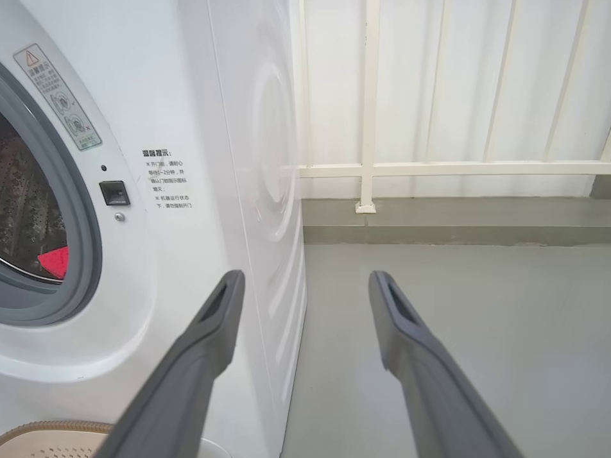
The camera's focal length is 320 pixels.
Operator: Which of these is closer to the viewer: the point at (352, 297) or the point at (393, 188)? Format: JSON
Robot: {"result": "point at (352, 297)"}
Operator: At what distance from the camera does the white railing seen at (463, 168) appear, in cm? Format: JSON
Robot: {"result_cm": 110.9}
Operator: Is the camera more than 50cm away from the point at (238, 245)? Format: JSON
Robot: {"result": false}
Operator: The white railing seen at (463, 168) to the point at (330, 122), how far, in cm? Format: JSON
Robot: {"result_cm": 49.5}
